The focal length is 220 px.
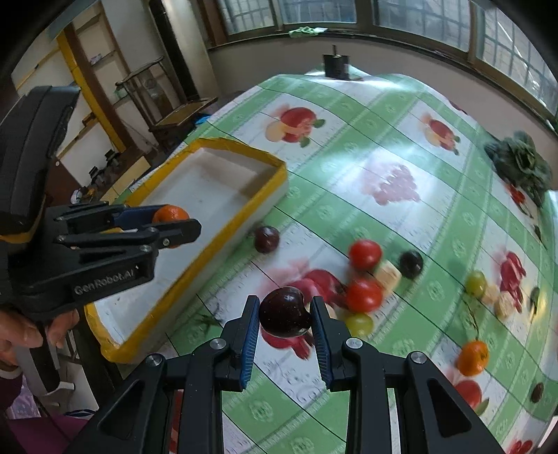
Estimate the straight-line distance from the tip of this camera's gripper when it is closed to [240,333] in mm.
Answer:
47

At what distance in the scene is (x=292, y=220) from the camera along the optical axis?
246 millimetres

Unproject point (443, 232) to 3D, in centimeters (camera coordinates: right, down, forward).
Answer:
(19.3, -1.8, 20.2)

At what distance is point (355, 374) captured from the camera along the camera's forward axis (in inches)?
2.53

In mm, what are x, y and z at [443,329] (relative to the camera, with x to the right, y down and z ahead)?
(160, 80, 155)

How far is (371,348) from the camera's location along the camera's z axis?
0.07 metres

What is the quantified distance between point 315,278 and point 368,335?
0.07m

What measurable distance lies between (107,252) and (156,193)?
26.9cm

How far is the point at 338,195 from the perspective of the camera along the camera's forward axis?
25.2 centimetres

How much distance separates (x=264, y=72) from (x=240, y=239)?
64.38 inches

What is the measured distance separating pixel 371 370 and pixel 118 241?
134 mm

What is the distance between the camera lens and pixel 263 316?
4.41 inches

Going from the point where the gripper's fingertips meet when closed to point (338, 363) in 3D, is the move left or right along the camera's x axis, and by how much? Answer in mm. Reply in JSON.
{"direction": "right", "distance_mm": 21}

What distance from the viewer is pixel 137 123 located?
1.41 meters

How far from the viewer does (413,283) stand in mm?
184

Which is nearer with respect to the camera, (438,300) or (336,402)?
(336,402)

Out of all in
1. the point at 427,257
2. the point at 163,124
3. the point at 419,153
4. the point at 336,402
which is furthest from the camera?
the point at 163,124

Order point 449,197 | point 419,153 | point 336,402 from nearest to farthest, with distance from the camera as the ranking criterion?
point 336,402 < point 449,197 < point 419,153

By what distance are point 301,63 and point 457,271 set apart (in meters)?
1.51

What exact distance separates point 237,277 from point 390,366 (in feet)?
0.58

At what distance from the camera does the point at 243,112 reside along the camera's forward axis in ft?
1.12

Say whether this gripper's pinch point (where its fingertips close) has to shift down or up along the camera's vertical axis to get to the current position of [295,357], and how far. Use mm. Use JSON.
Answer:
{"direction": "down", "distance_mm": 60}

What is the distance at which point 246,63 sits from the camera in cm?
120.1

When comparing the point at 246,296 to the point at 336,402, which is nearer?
the point at 336,402

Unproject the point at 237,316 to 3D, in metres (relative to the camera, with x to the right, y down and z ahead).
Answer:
(-0.042, 0.067, 0.200)

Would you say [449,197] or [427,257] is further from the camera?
[449,197]

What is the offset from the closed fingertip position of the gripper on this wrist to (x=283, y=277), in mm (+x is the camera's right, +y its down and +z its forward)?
(2, -7, 84)
